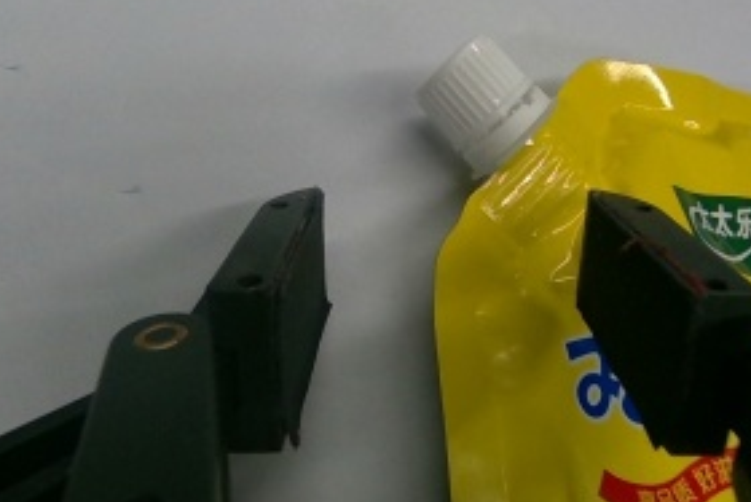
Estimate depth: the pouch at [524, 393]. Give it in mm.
100 mm
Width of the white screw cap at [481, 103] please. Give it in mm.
22 mm
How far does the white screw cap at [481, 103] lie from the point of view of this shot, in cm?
11.7 cm
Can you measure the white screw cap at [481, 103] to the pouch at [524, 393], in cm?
5.6 cm
